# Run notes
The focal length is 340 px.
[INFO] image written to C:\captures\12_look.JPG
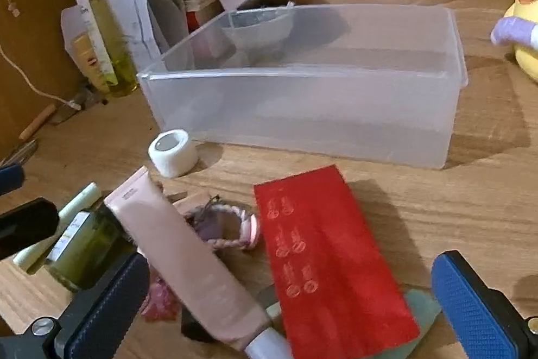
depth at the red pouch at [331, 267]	15 cm
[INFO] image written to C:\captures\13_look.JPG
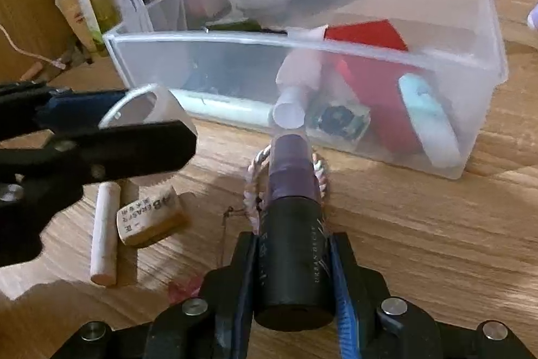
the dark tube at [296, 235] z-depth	11 cm
